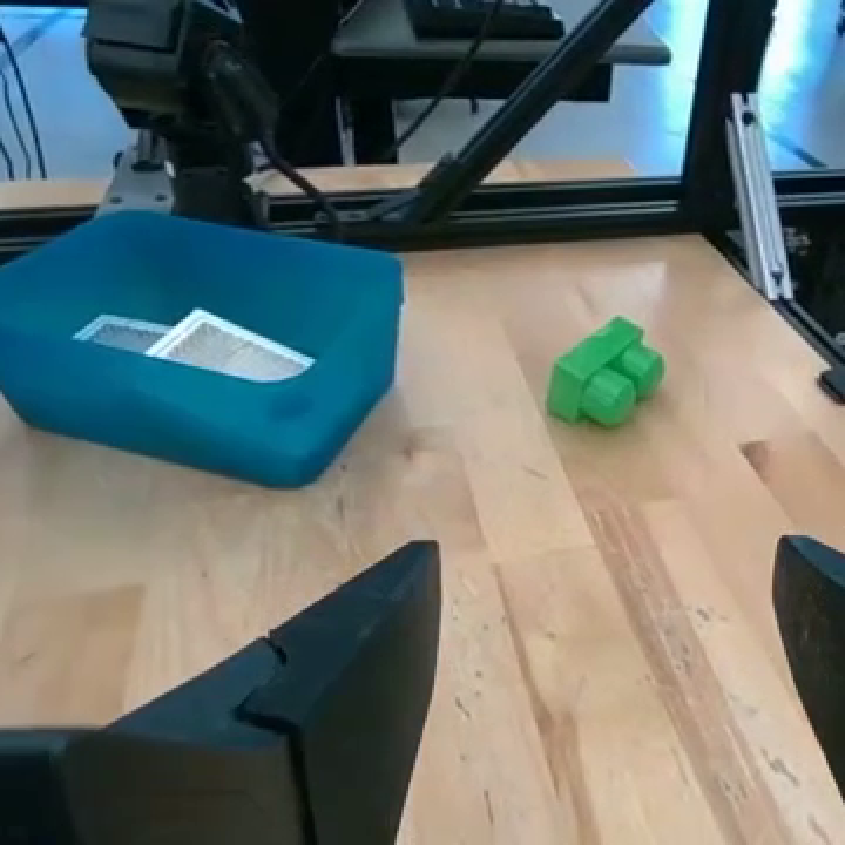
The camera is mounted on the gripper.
Is the left half of the image free of the teal bin at pixel [142, 266]? Answer: no
If you had to point to where the green plastic block at pixel [606, 374] isn't, would you point left or right of centre? Answer: left
Suppose another picture is butted against this photo's right edge. Is the green plastic block at pixel [606, 374] nearer that shared border than the opposite edge? Answer: yes
